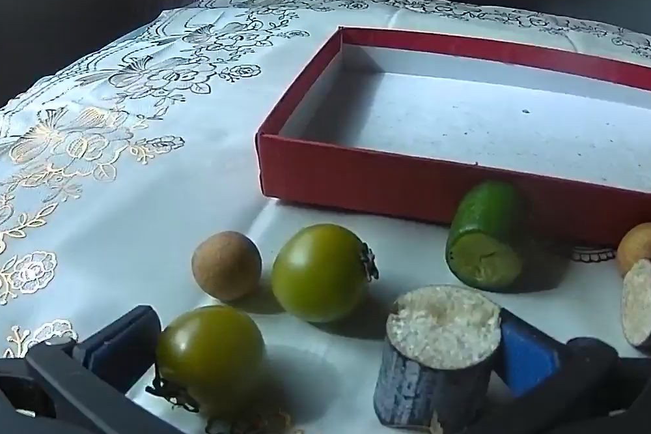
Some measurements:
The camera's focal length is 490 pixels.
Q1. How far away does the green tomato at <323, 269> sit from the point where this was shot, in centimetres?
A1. 16.7

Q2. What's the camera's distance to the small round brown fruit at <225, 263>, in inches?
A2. 7.1

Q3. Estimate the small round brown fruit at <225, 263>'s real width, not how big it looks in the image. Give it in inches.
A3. 1.1

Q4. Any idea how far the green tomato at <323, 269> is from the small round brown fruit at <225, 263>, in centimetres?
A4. 3.9

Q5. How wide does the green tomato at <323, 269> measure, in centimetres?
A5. 3.4

